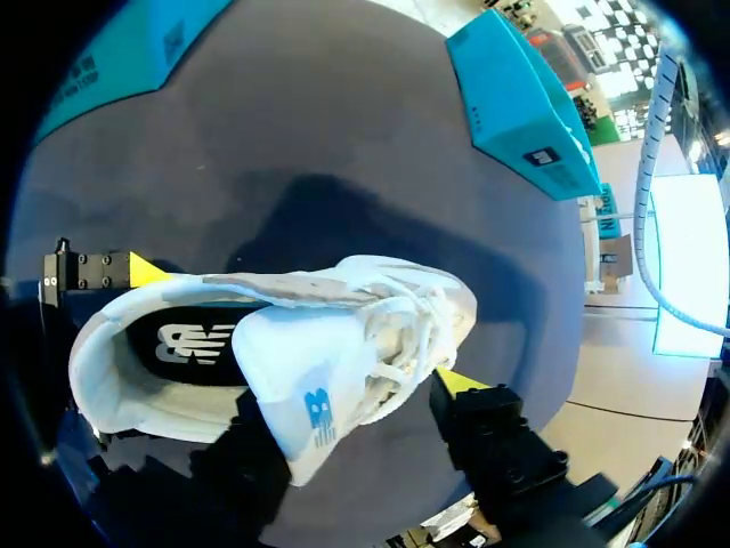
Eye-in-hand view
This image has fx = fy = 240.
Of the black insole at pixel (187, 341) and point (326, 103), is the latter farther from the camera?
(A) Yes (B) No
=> A
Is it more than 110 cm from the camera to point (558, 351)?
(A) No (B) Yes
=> A
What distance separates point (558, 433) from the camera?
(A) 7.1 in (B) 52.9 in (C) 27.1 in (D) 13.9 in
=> B
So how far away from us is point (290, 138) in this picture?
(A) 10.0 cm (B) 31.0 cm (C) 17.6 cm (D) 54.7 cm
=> C
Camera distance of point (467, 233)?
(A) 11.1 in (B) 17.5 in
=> A
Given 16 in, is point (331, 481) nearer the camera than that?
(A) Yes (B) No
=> A
